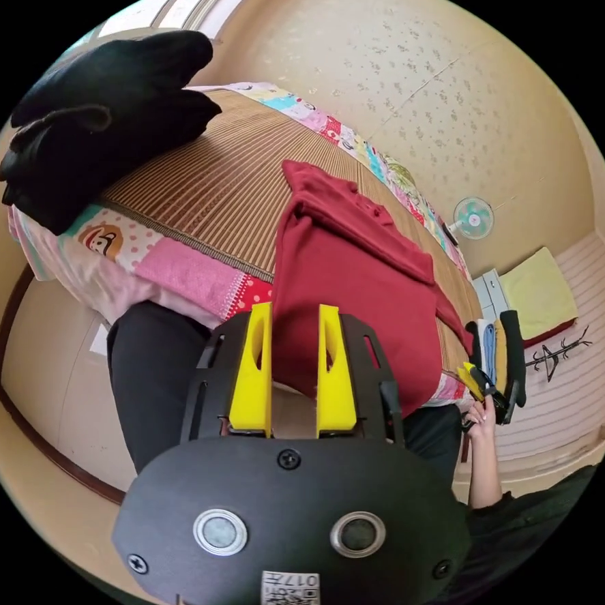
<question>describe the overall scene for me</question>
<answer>A fisheye view over a bed covered with a brown striped mat and a colorful patterned sheet, with a red long-sleeved top laid out on it and a pile of black clothing to one side. A black gripper with yellow jaws is in the foreground, and a person's hand is near a second yellow-and-black device on the right. A small fan and some folded fabrics are in the background.</answer>
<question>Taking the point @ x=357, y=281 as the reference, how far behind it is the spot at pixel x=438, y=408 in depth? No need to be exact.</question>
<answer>The spot at pixel x=438, y=408 is farther by 0.13 m.</answer>
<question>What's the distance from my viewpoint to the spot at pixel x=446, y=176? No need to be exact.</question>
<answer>Approximately 1.34 m.</answer>
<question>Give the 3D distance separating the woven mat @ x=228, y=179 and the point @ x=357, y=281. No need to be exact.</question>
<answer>My estimate is 0.33 m.</answer>
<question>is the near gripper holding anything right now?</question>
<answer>Nothing clearly gripped; jaws are open by the red top</answer>
